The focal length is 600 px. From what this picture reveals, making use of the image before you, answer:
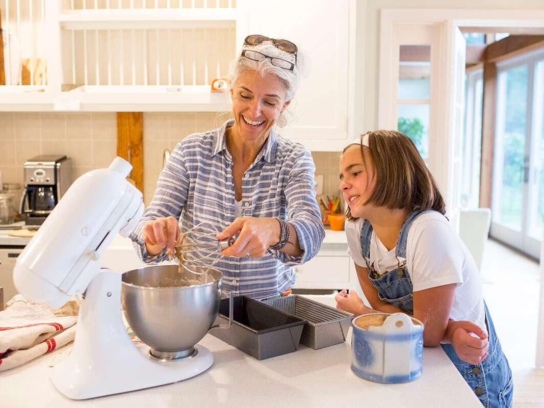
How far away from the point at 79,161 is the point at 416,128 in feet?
12.2

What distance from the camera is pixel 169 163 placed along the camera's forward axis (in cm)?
178

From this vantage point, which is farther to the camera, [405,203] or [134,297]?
[405,203]

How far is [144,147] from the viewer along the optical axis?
140 inches

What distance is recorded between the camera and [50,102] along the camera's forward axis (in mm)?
3175

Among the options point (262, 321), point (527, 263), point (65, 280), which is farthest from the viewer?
point (527, 263)

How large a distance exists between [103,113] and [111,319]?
257 cm

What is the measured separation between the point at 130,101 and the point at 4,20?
94 cm

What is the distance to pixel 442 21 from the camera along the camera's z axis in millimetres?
3452

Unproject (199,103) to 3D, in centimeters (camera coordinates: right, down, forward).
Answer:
(-38, -53, 313)

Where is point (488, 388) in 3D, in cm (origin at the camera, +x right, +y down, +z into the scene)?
(53, 45, 144)

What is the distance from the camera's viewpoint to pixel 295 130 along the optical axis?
10.5 ft

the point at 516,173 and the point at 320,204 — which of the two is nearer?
the point at 320,204

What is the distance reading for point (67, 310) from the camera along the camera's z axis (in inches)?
61.2

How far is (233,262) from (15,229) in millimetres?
1920

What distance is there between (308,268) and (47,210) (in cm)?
148

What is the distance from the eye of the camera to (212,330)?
145 cm

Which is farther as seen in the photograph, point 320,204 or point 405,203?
point 320,204

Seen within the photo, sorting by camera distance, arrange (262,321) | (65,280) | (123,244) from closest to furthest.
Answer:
(65,280)
(262,321)
(123,244)

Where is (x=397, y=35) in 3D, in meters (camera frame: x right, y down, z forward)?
(0.74, -1.00, 3.51)

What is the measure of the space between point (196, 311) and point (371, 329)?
13.8 inches

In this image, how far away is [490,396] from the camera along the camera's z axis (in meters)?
1.44

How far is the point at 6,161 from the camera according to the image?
3596 mm
